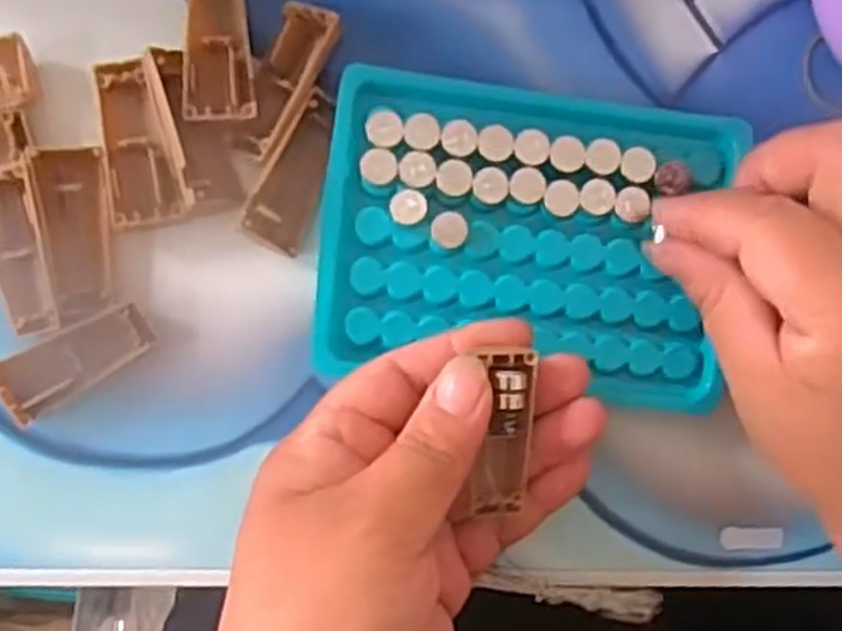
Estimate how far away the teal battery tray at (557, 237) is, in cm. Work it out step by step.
Endpoints: (336, 98), (749, 147)
True span ~ 13.2 cm
Apparent span = sqrt((749 - 336)**2 + (147 - 98)**2) = 416 px
Focal length ~ 930 px
Distance from the camera = focal length * true span / apparent span = 930 * 13.2 / 416 = 29.5 cm
